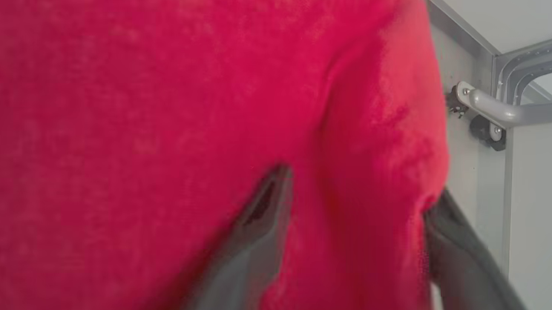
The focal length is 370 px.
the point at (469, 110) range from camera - 71.8 cm
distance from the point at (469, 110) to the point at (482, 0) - 22.4 cm
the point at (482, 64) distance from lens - 78.3 cm
